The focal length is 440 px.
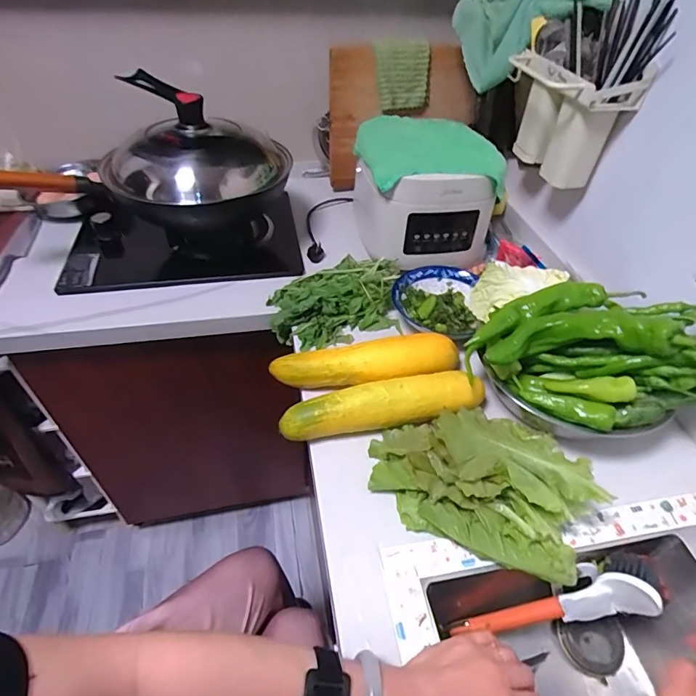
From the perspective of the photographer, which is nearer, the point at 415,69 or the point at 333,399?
the point at 333,399

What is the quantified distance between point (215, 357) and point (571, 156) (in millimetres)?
674

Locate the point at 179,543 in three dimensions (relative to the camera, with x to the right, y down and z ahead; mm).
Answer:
(-463, 539, 1224)

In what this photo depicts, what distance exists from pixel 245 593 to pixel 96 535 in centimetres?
74.4

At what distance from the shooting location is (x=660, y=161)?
67.4 centimetres

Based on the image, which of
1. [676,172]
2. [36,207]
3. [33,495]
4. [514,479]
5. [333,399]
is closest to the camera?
[514,479]

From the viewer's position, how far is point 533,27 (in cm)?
71.9

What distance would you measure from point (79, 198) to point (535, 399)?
2.814 ft

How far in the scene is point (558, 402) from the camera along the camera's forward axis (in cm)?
53.5

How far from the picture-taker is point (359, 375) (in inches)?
23.79

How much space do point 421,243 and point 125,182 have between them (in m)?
0.501

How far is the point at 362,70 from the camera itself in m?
0.871

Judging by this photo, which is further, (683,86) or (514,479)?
(683,86)

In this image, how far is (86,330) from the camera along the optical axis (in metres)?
0.696

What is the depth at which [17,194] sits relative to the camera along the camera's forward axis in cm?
83.1

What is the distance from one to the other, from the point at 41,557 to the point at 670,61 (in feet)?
5.354

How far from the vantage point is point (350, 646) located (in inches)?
16.51

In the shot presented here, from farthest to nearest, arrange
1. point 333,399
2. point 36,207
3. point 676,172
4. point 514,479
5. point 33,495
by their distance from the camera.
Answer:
1. point 33,495
2. point 36,207
3. point 676,172
4. point 333,399
5. point 514,479

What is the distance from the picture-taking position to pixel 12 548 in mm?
1130

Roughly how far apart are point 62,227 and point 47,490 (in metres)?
0.595

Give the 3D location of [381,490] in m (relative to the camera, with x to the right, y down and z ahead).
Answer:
(0.039, 0.169, 0.527)

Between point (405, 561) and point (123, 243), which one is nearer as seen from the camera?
point (405, 561)

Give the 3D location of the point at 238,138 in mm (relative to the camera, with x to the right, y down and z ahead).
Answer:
(-188, -361, 765)
